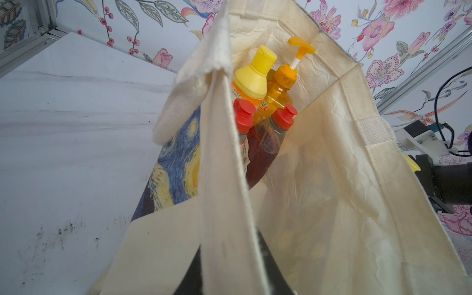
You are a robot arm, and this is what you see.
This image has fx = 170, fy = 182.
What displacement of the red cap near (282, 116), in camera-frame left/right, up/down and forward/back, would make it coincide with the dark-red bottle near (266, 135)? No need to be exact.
19 millimetres left, 23 millimetres down, 15 millimetres forward
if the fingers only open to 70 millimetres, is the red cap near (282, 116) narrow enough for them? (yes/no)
Yes
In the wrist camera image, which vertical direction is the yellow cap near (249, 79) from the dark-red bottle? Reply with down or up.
Up
